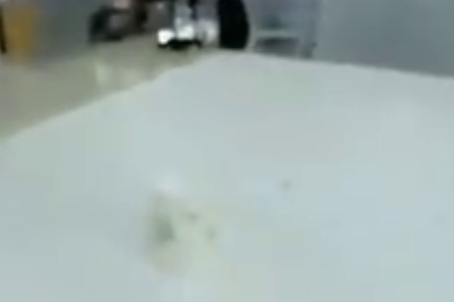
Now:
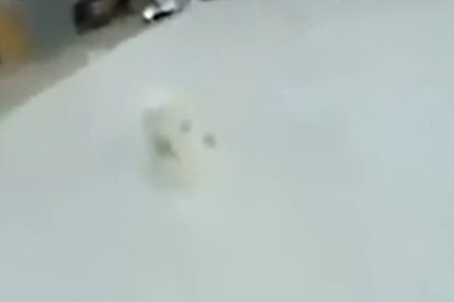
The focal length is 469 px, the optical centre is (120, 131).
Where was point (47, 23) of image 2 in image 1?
[63, 26]
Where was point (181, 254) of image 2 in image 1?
out of view
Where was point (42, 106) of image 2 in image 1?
[49, 135]
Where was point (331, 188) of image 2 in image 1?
[320, 300]
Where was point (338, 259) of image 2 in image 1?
out of view
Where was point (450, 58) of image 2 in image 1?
out of view
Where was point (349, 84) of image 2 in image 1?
[355, 185]
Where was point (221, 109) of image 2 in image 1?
[227, 184]
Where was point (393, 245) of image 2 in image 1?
out of view
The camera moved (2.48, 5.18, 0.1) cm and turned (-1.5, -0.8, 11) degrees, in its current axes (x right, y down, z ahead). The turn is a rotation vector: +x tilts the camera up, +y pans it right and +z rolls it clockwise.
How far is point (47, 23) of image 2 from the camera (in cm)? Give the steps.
Same point in image 1: (63, 26)
Lens distortion: small
Corrected for the turn = (63, 26) rotated by (1.5, 0.8, -11) degrees = (49, 26)
Parallax in y = 26 - 23 = 3 px, too small to triangulate
Estimated depth ~ 562.4 cm
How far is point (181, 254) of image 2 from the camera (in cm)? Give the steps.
Same point in image 1: out of view, so can't triangulate
Estimated depth ~ 34.6 cm
